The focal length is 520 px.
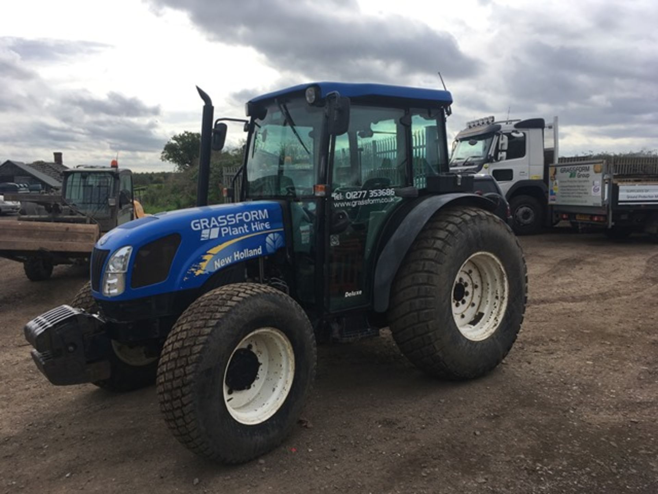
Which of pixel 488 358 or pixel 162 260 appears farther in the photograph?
pixel 488 358

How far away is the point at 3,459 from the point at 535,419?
344 centimetres

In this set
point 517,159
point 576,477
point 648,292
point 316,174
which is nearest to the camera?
point 576,477

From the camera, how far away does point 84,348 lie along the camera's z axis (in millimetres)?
3191

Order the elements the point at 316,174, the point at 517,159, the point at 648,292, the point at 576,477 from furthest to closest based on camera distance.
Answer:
1. the point at 517,159
2. the point at 648,292
3. the point at 316,174
4. the point at 576,477

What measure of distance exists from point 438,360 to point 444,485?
1122mm

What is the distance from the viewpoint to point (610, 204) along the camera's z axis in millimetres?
10977

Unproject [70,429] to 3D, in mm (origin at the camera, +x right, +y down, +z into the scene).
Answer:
(-1793, 1265, 3582)

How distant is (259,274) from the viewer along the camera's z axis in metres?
3.75

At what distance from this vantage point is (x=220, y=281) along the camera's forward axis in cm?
347

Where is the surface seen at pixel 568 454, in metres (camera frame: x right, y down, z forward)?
(1.42, 1.23, 3.07)

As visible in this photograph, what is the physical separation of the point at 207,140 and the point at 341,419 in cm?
223

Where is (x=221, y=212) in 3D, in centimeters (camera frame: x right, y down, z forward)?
(-72, -23, 347)

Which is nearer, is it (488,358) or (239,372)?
(239,372)

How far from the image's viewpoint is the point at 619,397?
380 centimetres

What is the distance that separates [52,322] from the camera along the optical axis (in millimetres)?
3152

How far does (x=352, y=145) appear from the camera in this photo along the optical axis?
149 inches

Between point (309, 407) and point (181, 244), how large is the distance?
1.49 m

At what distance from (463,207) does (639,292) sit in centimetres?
426

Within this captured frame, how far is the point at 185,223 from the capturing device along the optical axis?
329cm

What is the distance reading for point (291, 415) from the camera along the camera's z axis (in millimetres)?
3199

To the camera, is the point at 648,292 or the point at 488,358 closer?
the point at 488,358

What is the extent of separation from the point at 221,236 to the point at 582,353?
11.3 ft
